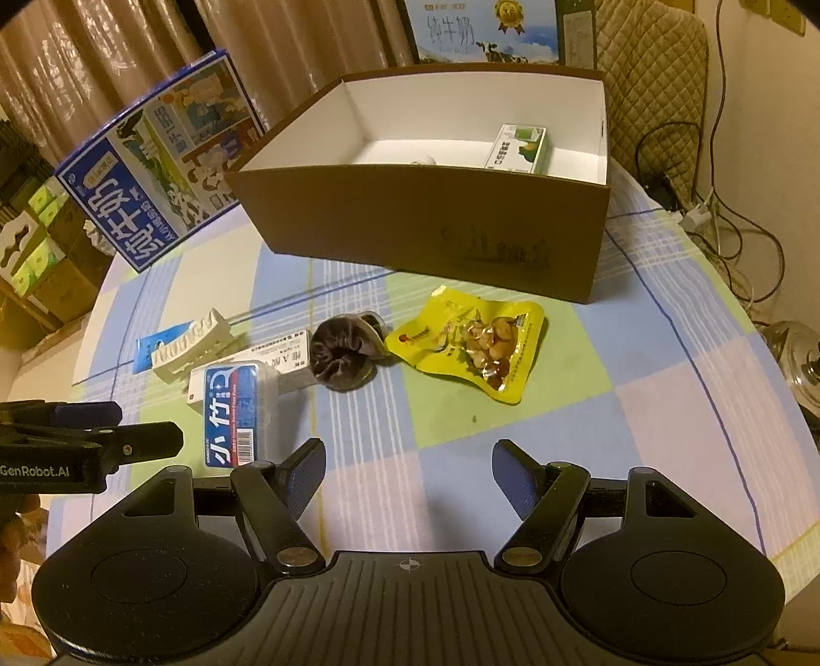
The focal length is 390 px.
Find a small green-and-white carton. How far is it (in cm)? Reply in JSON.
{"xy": [518, 149], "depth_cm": 37.3}
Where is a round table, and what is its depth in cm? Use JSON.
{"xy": [691, 389], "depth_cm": 23.2}
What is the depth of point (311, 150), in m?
0.423
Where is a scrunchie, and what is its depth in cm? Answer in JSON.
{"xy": [346, 353], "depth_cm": 29.5}
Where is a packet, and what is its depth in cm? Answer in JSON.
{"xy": [476, 349], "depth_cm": 28.2}
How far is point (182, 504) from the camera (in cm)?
6.6
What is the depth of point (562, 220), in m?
0.230
